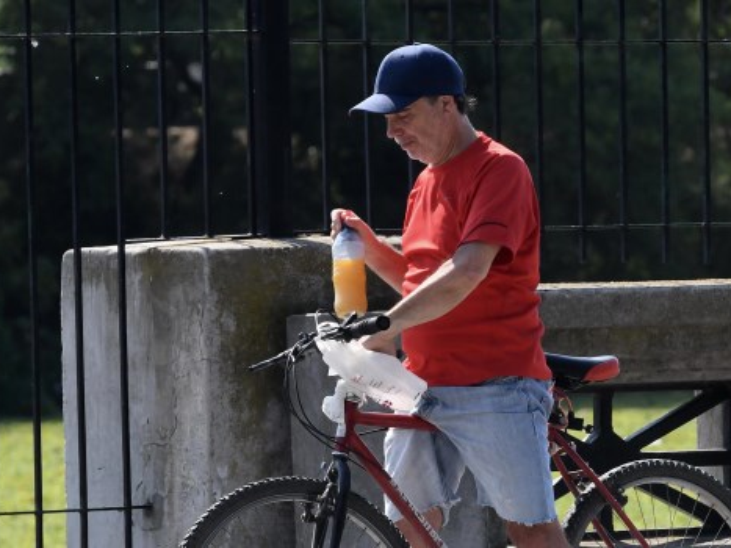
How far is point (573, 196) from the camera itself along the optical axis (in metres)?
52.7

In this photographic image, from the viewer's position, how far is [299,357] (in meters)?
11.3

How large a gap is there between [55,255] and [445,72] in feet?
128

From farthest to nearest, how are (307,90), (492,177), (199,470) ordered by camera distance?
(307,90)
(199,470)
(492,177)

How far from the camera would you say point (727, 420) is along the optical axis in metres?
15.6

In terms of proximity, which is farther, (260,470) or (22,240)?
(22,240)

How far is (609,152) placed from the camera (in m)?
52.5

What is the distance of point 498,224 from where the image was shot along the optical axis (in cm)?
1097

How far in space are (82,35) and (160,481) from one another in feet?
5.16

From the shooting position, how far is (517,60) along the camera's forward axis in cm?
5061

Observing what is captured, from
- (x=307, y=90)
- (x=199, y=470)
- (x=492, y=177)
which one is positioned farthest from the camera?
(x=307, y=90)

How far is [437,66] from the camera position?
1133cm

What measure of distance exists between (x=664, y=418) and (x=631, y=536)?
88.7 inches

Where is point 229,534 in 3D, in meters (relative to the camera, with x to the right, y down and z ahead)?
(-0.41, 0.79, 13.47)

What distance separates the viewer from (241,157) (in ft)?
163

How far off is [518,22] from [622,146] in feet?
113

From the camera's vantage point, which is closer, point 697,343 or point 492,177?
point 492,177

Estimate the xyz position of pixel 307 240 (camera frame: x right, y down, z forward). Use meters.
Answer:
(-0.19, -0.11, 14.56)

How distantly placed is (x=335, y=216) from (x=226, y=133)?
38.1m

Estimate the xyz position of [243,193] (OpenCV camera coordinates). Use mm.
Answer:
(-1364, -901, 49700)

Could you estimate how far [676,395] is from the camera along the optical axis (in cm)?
4523

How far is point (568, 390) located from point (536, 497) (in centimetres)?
120
